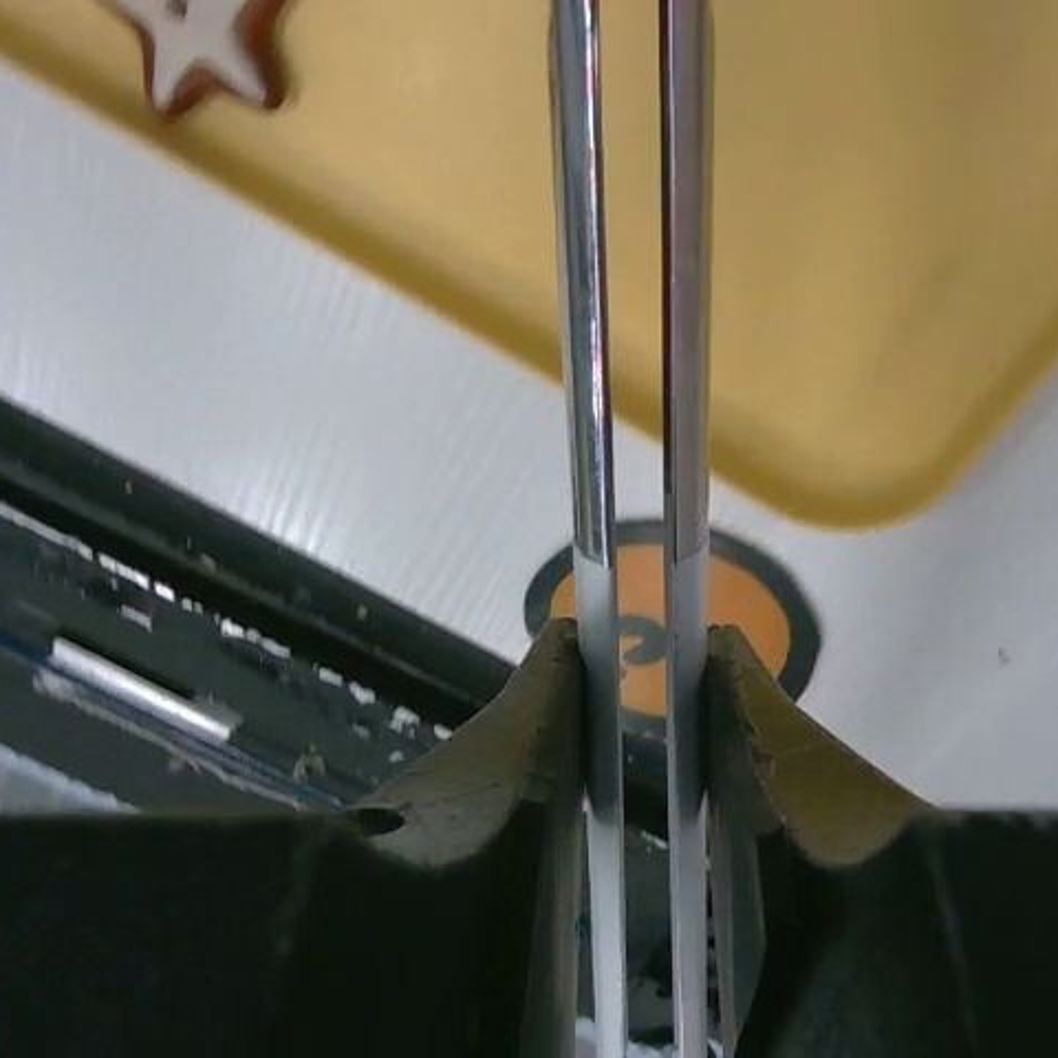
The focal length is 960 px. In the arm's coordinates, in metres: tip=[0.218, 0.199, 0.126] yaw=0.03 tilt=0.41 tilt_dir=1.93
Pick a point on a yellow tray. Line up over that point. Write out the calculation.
Yellow tray: pixel (970, 144)
Where the gripper would land: (717, 381)
Gap right in the image ≈ 0.057 m
Gap up in the image ≈ 0.060 m
Image right, in the arm's axes = (cos(yaw), sin(yaw)) = (cos(0.03), sin(0.03)) = (1.000, 0.030)
Image up, in the arm's axes = (-sin(yaw), cos(yaw)) = (-0.030, 1.000)
Move = gap right · image right + gap up · image up = 0.057 · (1.000, 0.030) + 0.060 · (-0.030, 1.000) = (0.055, 0.062) m
New position = tip + move = (0.218, 0.199) + (0.055, 0.062) = (0.273, 0.261) m
Length of the move = √(0.055² + 0.062²) = 0.083 m
Lined up to begin with (within 0.02 m)? 0.083 ≥ 0.02, so no
